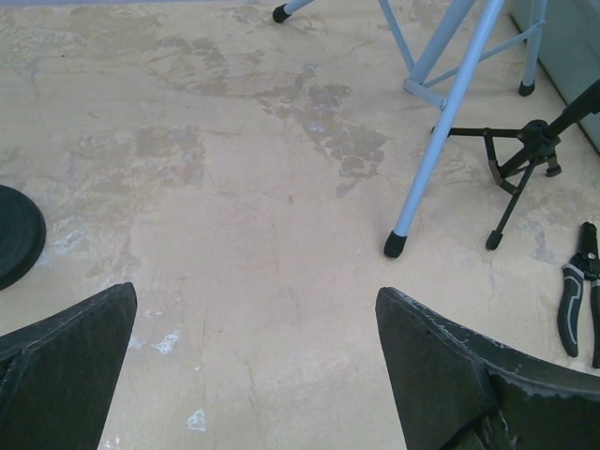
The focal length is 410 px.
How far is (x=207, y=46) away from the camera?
0.520 meters

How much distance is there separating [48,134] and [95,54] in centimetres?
12.7

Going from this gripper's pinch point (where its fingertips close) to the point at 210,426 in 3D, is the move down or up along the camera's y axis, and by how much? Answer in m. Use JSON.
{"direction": "down", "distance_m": 0.142}

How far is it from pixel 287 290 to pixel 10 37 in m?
0.445

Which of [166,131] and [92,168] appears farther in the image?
[166,131]

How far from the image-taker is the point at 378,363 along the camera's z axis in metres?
0.385

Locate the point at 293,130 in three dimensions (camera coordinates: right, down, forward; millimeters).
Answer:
(-8, -113, 487)

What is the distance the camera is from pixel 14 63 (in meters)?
0.444

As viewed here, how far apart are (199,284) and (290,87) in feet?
0.928

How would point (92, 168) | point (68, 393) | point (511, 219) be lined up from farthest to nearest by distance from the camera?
point (511, 219) > point (92, 168) > point (68, 393)

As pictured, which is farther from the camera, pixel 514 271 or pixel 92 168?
pixel 514 271

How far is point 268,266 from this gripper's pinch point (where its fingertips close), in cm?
25.7

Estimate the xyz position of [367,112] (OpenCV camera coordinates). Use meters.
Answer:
(0.086, -0.144, 0.526)

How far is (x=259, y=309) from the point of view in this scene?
382 mm

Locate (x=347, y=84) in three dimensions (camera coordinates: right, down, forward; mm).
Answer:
(62, -186, 542)

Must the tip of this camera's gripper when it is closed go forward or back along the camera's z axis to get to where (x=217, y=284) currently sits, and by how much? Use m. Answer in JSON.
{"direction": "forward", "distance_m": 0.237}

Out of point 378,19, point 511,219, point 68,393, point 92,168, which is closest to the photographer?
point 68,393

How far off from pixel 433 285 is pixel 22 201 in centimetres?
41.7

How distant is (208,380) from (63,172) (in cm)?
25.6

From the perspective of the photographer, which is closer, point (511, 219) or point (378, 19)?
point (511, 219)

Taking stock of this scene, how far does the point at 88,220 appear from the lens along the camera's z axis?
0.383 m

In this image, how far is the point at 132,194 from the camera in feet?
1.330

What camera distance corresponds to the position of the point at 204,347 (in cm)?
35.6

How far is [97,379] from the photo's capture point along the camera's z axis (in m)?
0.111

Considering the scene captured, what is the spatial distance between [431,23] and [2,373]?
0.711m

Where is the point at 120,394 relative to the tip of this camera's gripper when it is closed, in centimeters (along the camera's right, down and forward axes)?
(-13.3, 11.5, 17.7)

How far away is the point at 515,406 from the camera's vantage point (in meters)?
0.066
